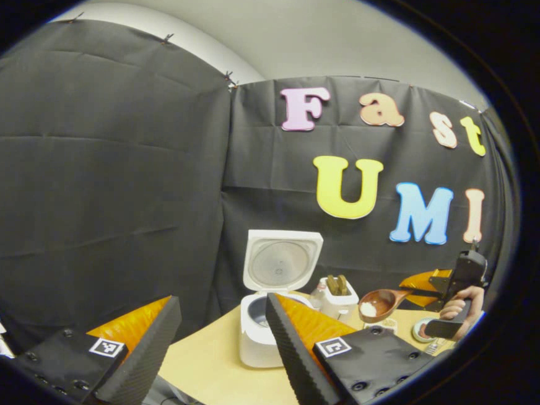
pixel (196, 220) depth (from camera): 106.9 cm
farther from lens, pixel (116, 87) or pixel (298, 69): Pixel (298, 69)
distance from camera to pixel (380, 197): 95.3 cm
direct distance pixel (380, 197)–pixel (226, 296): 125.8 cm
farther target (pixel (226, 296), pixel (267, 73)): Pixel (267, 73)
spatial distance pixel (298, 69) to pixel (196, 220): 297.9 cm
lens-to-pixel (108, 194) distance: 57.3 cm
